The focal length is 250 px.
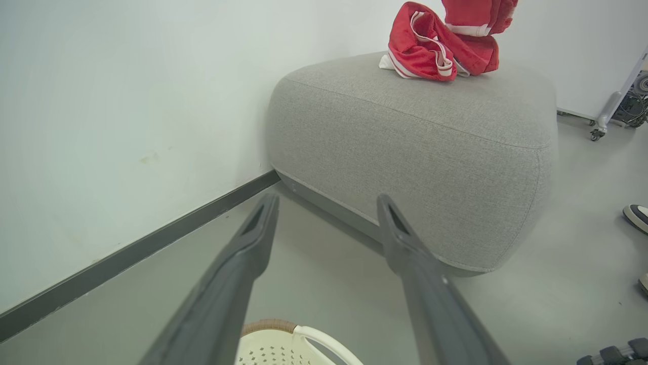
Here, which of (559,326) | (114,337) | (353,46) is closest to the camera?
(114,337)

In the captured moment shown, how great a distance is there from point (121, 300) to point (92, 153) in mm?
275

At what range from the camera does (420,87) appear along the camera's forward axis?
1.399 feet

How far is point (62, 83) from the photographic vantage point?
1.041ft

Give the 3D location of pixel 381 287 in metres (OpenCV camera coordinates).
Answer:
(0.120, 0.197, 0.523)

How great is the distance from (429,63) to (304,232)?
45.1 centimetres

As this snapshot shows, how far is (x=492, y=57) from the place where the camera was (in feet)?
1.518

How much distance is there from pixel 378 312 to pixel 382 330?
34 mm

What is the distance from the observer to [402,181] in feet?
1.367

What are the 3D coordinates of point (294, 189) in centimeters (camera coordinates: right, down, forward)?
(-7.8, -1.3, 62.8)

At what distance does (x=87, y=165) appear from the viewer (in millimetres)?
381

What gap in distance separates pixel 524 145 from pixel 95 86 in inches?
24.80

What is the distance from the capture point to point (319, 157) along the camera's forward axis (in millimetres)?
507

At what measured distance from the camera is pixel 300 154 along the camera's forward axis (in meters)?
0.538

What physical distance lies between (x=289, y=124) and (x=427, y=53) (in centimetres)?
29.2

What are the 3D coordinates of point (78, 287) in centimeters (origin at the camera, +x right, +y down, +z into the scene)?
(-46.7, 17.5, 43.8)

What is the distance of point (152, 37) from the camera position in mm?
377

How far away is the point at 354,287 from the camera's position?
51.8cm

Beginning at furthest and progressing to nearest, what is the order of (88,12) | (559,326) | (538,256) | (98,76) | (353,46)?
(353,46), (538,256), (559,326), (98,76), (88,12)

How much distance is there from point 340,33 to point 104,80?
601 millimetres

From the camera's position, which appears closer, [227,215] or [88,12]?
[88,12]

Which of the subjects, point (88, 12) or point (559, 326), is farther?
point (559, 326)

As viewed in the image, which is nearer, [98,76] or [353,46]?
[98,76]
